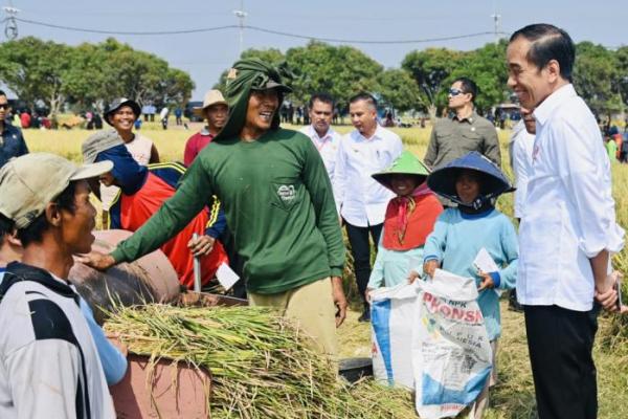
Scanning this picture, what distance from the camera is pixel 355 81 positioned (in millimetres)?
71688

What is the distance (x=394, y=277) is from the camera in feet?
15.0

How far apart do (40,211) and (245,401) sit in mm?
1124

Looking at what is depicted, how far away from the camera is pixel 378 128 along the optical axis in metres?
6.14

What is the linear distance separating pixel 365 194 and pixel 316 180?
2.64 metres

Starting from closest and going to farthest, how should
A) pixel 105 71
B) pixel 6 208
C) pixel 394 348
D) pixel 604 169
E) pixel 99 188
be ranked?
pixel 6 208
pixel 604 169
pixel 394 348
pixel 99 188
pixel 105 71

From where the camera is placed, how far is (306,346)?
2.97 meters

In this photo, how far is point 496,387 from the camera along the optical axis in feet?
15.1

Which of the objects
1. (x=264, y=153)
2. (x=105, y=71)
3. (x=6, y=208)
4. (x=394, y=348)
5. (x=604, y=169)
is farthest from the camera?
(x=105, y=71)

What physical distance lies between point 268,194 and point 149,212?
126cm

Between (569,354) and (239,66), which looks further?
(239,66)

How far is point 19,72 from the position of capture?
54.2m

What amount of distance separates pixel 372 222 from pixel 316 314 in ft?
8.96

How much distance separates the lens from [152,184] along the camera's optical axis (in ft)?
14.2

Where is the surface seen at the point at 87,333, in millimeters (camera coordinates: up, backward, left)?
(-297, -1758, 543)

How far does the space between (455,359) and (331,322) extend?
747mm

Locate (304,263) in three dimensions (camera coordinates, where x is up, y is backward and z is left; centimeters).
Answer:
(-25, -334, 5)

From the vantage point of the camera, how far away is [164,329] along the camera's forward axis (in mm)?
2656

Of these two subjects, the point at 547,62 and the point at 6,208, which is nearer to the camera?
the point at 6,208

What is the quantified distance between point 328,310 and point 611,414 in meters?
1.90

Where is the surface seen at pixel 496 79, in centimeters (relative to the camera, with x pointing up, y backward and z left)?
(909, -5122, -1274)

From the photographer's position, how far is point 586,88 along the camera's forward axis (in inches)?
2261

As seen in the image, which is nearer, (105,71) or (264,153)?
(264,153)
